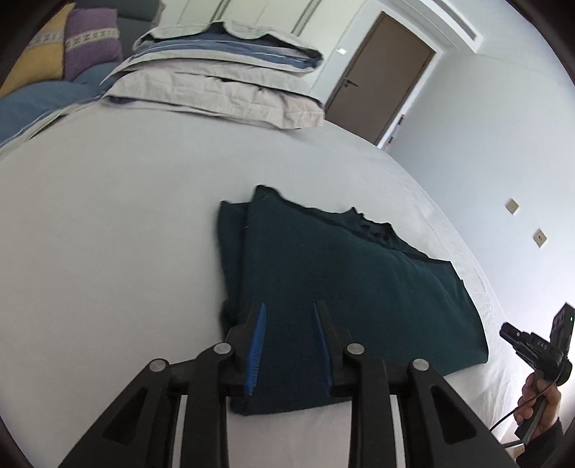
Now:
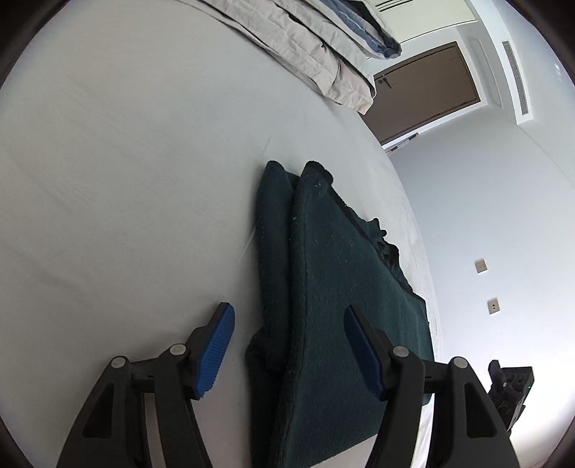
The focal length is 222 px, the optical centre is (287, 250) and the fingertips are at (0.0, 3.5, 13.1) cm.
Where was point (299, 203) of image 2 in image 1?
[248, 219]
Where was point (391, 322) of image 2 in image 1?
[382, 287]
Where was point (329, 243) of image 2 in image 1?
[285, 239]
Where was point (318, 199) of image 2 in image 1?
[269, 210]
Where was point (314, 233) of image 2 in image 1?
[266, 235]
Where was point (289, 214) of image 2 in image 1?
[242, 229]
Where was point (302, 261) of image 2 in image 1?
[253, 259]
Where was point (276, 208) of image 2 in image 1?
[230, 231]
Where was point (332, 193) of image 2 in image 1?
[284, 201]
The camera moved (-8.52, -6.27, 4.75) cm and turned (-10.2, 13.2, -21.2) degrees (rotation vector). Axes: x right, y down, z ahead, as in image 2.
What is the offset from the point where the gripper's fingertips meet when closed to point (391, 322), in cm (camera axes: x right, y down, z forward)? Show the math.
In image 1: (382, 287)
Lens distortion: too large to triangulate
Depth ≈ 24.2 cm
Right of the camera ≈ 12.8 cm
Down from the camera ≈ 8.9 cm
From the fingertips = (right, down, depth) - fingertips = (12.8, 8.9, 24.2) - (0.0, 3.5, 13.1) = (12.8, 5.4, 11.1) cm
Is that point where the fingertips would close? no
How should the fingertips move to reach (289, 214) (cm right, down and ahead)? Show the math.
In image 1: (242, 229)
Lens distortion: small
Without the rotation = (242, 229) rotated by (10.2, -13.2, 21.2) degrees = (203, 159)
Disparity in x = 203 - 289 = -86 px
Pixels from centre = 203 - 287 = -84 px
Depth = (focal length × move right - pixels from centre × move ahead) / disparity = (222 × (-8.52) - (-84) × 4.75) / (-86) = (-1891.44 - (-399)) / (-86) = -1492.44 / (-86) = 17.4 cm
Right of the camera = (x - centre x) × depth / focal length = (289 - 287) × 17.4 / 222 = 0.2 cm
Down from the camera = (y - centre y) × depth / focal length = (214 - 250) × 17.4 / 222 = -2.8 cm
From the fingertips = (right, down, depth) - fingertips = (0.2, -2.8, 17.4) - (0.0, 3.5, 13.1) = (0.2, -6.3, 4.3) cm
Is that point where the fingertips would close? no
